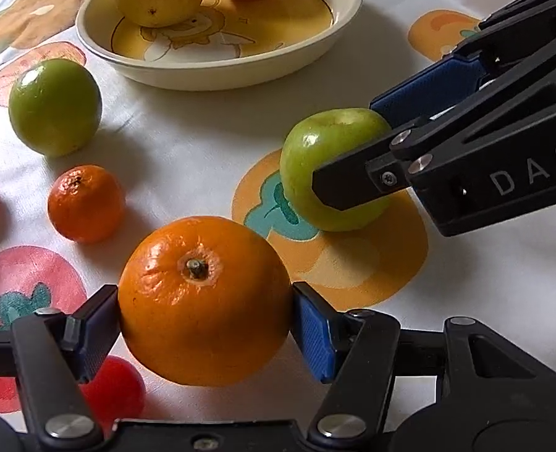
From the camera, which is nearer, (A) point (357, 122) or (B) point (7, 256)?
(A) point (357, 122)

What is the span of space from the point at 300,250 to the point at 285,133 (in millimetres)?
75

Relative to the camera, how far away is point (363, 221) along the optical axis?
19.1 centimetres

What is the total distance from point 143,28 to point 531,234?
0.961 ft

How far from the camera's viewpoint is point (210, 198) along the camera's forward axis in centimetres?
22.0

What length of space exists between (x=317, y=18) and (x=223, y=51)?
0.08 meters

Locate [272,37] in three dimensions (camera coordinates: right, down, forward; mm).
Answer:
(-1, -127, 294)

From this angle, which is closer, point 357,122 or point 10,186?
point 357,122

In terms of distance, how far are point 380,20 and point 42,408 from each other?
0.34 metres

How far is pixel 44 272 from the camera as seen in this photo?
0.638ft

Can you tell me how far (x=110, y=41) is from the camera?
295mm

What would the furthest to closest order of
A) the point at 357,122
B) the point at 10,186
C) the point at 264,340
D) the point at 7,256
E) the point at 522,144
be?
the point at 10,186 > the point at 7,256 > the point at 357,122 > the point at 264,340 > the point at 522,144

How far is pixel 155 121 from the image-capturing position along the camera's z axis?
25.5 cm

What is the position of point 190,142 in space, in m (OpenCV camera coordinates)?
(-0.047, -0.045, 0.244)

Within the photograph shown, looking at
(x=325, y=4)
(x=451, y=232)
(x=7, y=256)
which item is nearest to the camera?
(x=451, y=232)

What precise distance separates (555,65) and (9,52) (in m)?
0.79

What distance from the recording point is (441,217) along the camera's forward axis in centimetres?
10.4

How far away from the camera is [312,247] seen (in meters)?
0.20

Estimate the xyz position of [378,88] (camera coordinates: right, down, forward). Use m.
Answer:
(0.063, -0.082, 0.269)

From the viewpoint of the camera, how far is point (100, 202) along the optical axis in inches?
7.54

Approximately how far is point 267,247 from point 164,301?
0.120ft

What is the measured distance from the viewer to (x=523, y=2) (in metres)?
0.15

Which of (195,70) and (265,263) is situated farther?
(195,70)
